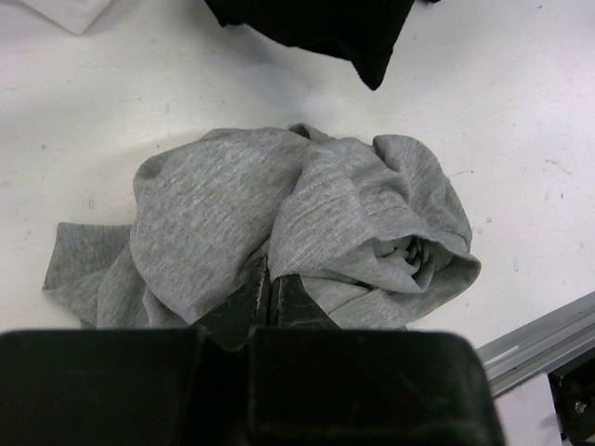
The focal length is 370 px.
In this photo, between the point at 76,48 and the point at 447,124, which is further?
the point at 447,124

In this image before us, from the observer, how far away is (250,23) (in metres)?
0.210

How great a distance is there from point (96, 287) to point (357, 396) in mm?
224

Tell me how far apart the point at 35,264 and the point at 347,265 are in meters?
0.193

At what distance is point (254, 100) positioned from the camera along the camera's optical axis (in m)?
0.276

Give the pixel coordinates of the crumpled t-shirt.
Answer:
(279, 209)

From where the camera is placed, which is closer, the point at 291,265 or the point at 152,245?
the point at 291,265

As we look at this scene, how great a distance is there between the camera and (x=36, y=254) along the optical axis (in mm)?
227

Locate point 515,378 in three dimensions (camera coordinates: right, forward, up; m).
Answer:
(0.210, 0.336, -0.142)

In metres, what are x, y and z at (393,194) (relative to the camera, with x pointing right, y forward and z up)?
(0.057, 0.200, 0.017)

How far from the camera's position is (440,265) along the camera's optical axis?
0.243m

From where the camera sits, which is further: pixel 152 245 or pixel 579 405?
pixel 579 405

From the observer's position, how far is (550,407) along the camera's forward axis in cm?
34.6

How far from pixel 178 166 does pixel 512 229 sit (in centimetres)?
32.0

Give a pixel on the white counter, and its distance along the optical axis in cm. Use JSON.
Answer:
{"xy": [530, 130], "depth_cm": 36.1}

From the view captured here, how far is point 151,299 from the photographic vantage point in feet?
0.609

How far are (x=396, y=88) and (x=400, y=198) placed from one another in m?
0.158

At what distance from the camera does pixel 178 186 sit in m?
0.169

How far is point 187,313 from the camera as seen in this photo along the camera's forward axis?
16.6cm
